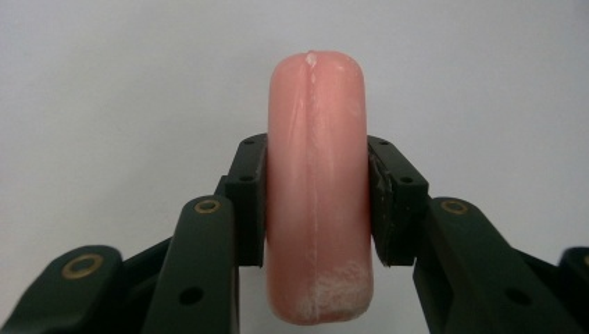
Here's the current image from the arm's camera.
The point at (541, 38) or the pink soap bar at (317, 188): which one is farther away from the camera? Format: JSON
Answer:
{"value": "point at (541, 38)"}
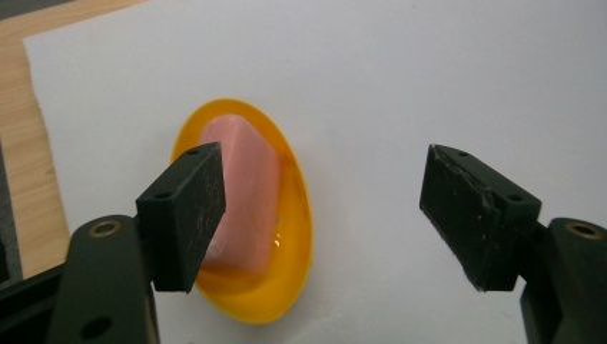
The point at (281, 88) or the pink soap-like block at (239, 197): which one is farther away from the camera? Format: JSON
Answer:
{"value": "point at (281, 88)"}
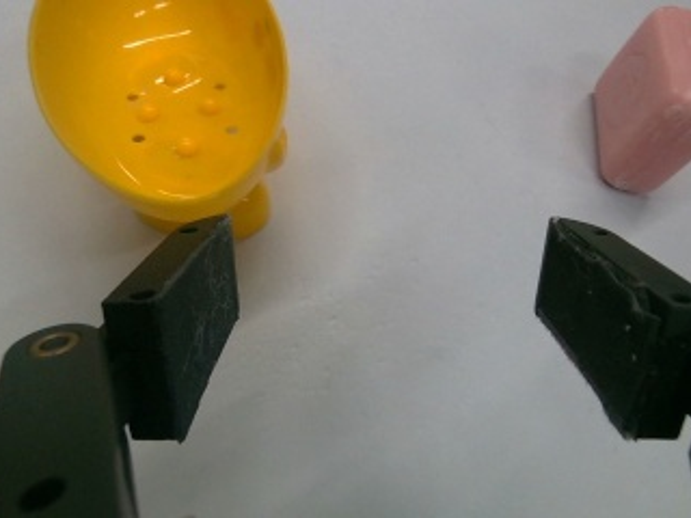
The soap at (661, 100) or the dish at (160, 106): which one is farther away from the camera? Format: JSON
Answer:
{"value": "soap"}
